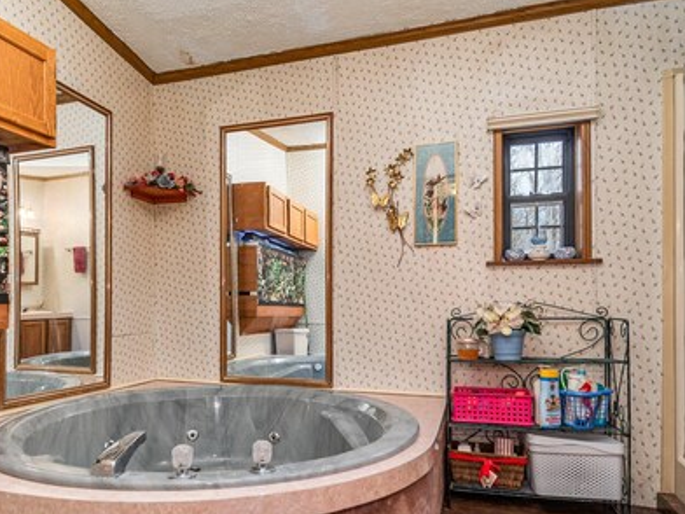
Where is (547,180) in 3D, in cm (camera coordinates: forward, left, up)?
(305, -108, 39)

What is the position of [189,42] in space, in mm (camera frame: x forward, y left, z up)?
(3220, 915, 1257)

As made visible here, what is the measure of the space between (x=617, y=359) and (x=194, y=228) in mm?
2495

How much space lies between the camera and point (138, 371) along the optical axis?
3.23 m

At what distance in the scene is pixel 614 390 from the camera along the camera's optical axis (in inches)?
110

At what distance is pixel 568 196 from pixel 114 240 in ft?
8.28

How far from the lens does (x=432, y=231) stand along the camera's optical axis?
3.08 metres

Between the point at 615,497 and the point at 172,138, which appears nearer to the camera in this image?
the point at 615,497

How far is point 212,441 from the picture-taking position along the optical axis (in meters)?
2.82

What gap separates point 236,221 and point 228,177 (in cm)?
29

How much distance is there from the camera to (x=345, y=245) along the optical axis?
319cm

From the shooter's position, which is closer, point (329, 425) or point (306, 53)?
point (329, 425)

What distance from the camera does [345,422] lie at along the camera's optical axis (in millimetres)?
2483

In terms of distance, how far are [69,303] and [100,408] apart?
0.59m

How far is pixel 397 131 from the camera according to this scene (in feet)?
10.4

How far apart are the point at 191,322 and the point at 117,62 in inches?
64.0

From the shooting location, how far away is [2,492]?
132 cm

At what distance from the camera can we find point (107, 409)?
8.27 feet

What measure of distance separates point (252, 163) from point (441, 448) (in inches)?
78.3

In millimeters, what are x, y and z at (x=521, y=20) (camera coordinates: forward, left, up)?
(3081, -925, 1237)

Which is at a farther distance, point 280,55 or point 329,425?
point 280,55
